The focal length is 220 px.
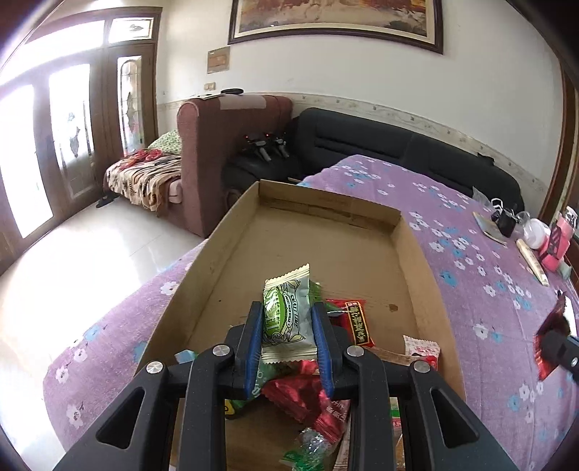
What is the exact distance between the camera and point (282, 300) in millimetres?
113

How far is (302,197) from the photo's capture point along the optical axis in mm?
288

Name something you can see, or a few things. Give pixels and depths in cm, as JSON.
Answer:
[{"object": "green packet", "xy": [286, 315], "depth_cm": 10.8}, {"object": "box", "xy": [347, 250], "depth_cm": 25.1}]

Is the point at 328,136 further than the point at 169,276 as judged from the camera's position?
Yes

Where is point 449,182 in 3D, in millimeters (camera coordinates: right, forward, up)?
(1057, 1108, 435)

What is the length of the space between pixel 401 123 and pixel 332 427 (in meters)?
1.787

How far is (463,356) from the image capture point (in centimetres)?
14.7

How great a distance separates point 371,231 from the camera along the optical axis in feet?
0.948

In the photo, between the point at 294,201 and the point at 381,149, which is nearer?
the point at 294,201

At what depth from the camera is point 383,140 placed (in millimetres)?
1251

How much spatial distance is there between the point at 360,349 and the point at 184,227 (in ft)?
5.243

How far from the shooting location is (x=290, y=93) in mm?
1559

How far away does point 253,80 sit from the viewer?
1.618 meters

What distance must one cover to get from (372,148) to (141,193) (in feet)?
5.718

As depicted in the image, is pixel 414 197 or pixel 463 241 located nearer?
pixel 463 241

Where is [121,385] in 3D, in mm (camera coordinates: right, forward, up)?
(-119, 104, -98)

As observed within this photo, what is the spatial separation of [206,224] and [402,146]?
1394mm

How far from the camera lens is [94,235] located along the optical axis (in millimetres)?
1411
